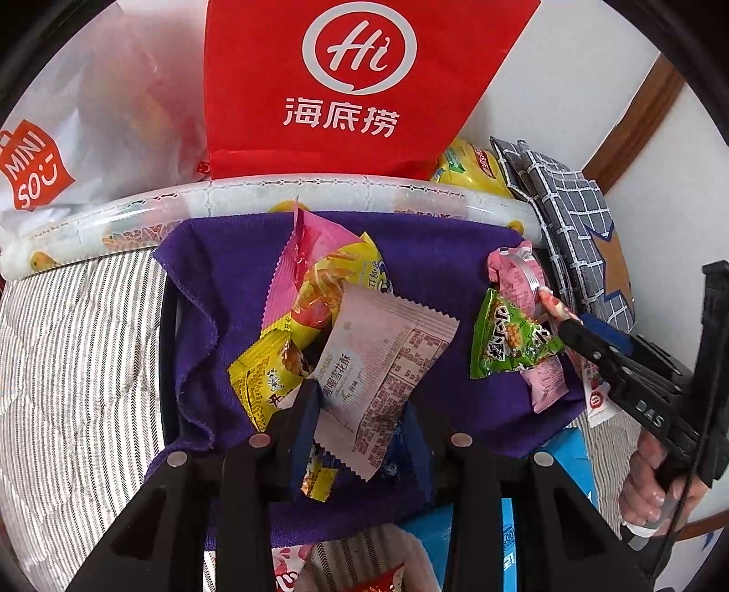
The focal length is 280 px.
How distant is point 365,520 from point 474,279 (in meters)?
0.221

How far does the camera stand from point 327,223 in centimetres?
16.6

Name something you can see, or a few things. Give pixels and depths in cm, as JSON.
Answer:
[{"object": "green peanut packet", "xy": [510, 346], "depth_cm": 18.1}, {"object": "yellow-and-pink crisp packet", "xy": [319, 282], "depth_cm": 14.9}]

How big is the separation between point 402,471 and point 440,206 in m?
0.218

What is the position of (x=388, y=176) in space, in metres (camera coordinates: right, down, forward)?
(0.029, -0.138, 0.250)

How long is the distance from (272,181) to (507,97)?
0.368 m

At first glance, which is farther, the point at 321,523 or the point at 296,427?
the point at 321,523

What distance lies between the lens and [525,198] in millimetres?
303

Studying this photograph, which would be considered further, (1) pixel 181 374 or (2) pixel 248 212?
(2) pixel 248 212

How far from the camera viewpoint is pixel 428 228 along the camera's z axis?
238mm

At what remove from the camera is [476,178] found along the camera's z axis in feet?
0.961

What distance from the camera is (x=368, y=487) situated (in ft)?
0.486

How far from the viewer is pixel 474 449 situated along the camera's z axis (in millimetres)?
68

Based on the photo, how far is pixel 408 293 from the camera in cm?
22.6

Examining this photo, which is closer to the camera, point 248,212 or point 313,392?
point 313,392

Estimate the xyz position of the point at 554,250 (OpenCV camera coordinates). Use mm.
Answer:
(242, -83, 280)

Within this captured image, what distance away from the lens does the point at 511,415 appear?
0.663 feet

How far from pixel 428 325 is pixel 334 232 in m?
0.089
